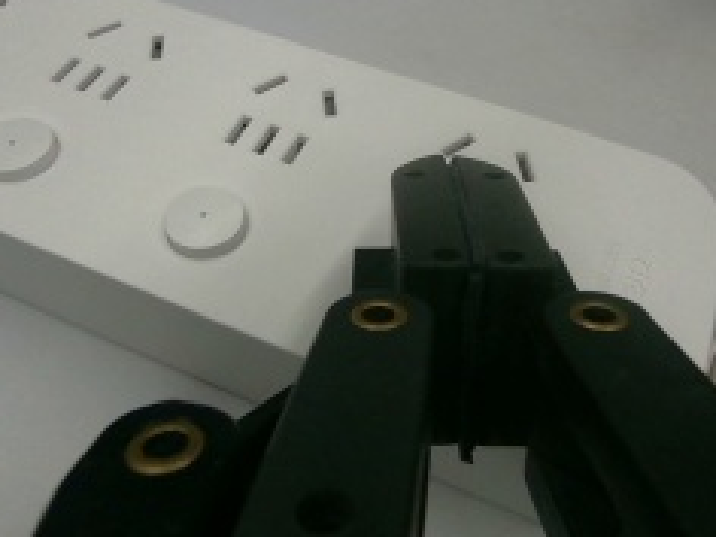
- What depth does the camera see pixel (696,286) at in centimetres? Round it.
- about 11 cm
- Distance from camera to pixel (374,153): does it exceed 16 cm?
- nope
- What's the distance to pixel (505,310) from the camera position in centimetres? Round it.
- about 8 cm
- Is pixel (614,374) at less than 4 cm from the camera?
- nope
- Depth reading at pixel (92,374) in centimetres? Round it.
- about 14 cm
